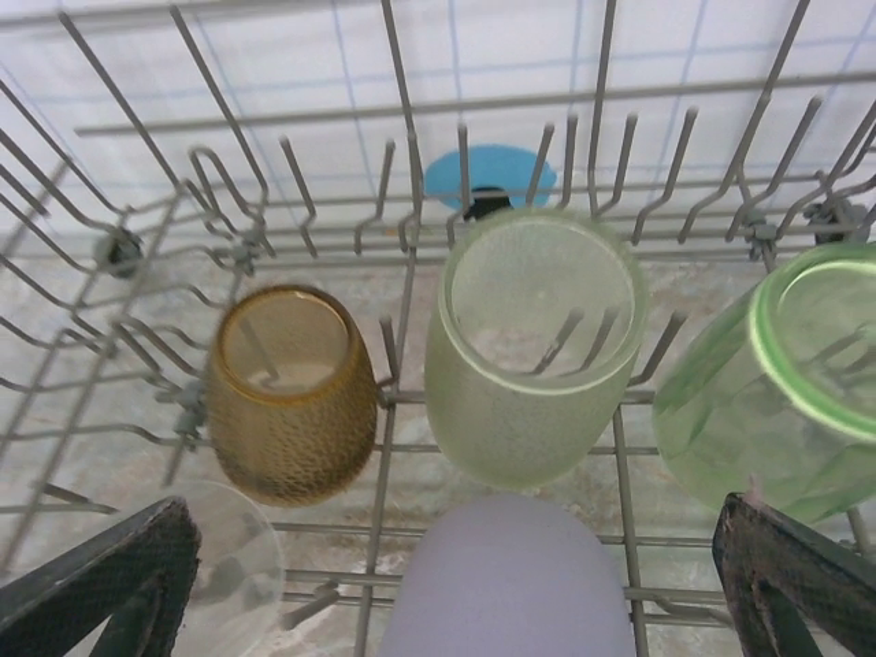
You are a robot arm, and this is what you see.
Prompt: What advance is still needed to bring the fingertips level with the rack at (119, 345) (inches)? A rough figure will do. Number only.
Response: 10

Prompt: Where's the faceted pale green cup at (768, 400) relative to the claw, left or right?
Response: right

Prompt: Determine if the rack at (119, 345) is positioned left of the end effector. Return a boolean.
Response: true

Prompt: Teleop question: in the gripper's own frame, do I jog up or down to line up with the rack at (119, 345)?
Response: down

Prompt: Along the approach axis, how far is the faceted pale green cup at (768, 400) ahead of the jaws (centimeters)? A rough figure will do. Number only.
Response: 6

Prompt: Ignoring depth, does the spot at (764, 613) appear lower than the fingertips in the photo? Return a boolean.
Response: true

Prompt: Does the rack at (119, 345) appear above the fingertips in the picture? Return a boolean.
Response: true

